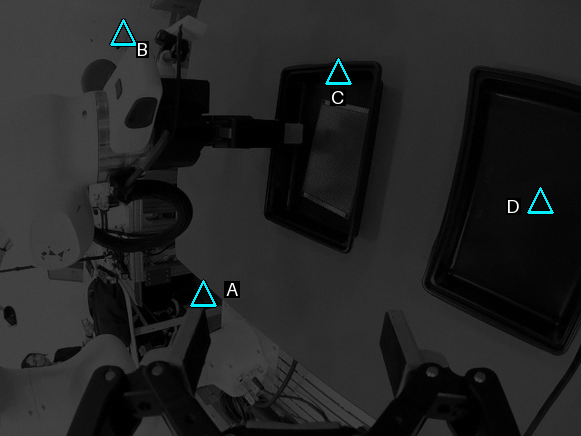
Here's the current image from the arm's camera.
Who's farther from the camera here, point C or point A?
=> Point A, I'd say.
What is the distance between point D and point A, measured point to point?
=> Roughly 263.3 centimeters in a straight line.
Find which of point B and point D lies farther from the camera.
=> I think point B.
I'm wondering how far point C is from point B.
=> Approximately 316.1 centimeters.
